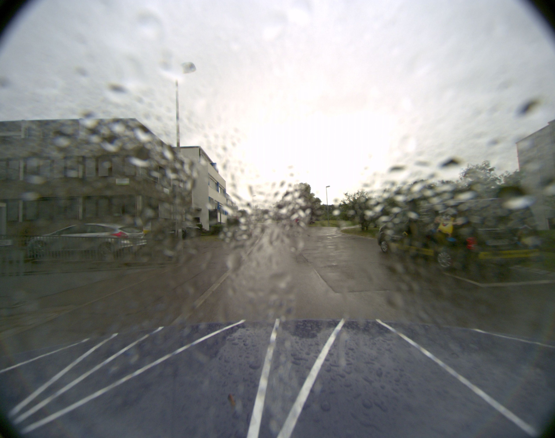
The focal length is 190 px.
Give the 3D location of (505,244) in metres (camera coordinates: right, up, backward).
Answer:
(5.08, -0.52, -4.36)

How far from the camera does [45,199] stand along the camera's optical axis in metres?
15.0

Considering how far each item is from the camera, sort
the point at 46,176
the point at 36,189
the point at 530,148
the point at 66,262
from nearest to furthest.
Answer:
the point at 66,262 < the point at 36,189 < the point at 46,176 < the point at 530,148

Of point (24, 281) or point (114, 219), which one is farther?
point (114, 219)

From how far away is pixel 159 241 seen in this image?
1696 centimetres

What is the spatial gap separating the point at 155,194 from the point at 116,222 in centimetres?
369

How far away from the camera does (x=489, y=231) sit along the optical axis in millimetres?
4426

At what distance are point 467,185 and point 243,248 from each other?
11.2 meters

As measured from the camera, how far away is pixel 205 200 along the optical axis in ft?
84.4

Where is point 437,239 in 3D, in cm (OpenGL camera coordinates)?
(432, -51, -531)

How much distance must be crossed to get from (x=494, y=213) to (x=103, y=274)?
11433 millimetres

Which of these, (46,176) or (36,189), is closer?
(36,189)

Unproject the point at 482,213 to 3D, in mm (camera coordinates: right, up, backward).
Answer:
(4650, 181, -4440)

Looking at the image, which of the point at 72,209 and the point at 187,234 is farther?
the point at 72,209

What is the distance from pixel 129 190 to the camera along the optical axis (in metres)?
15.2

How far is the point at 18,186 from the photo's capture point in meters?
14.9

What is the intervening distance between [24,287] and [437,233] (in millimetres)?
13149

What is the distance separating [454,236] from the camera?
4.79 m

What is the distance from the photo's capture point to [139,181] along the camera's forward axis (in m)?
15.3

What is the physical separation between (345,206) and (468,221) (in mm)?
13120

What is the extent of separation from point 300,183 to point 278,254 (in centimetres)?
3848

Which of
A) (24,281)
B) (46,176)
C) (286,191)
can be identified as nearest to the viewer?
(24,281)

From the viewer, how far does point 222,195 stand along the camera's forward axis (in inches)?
1299
